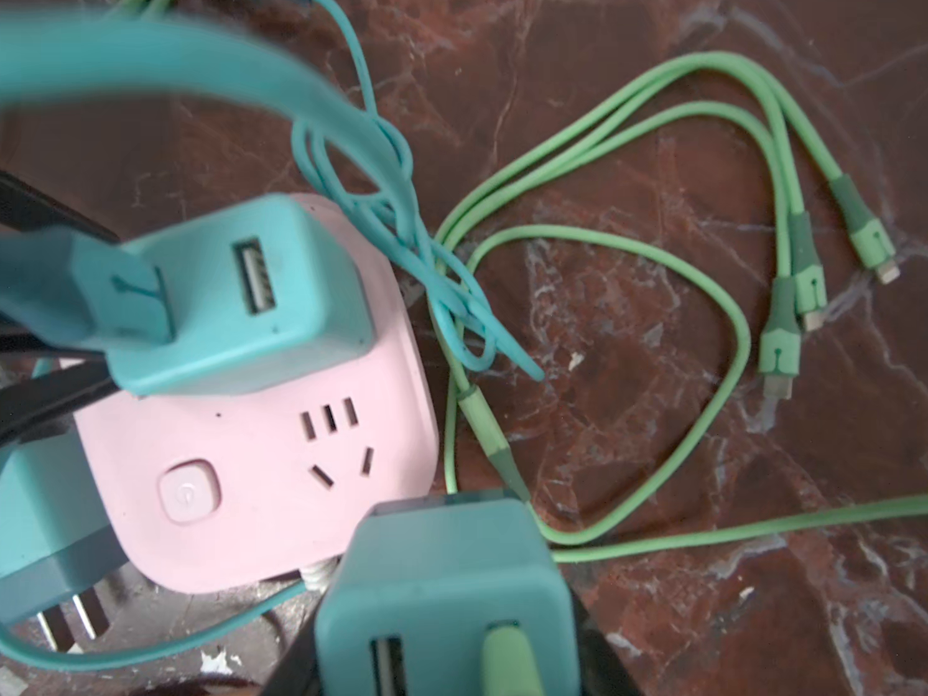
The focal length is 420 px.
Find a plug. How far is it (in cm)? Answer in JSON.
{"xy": [867, 232], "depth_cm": 14.5}
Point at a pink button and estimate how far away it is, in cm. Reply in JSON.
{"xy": [187, 483], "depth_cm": 11.9}
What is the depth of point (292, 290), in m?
0.072
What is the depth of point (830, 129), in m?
0.149
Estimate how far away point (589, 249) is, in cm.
15.0
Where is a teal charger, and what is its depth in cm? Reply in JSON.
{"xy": [444, 628], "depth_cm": 6.4}
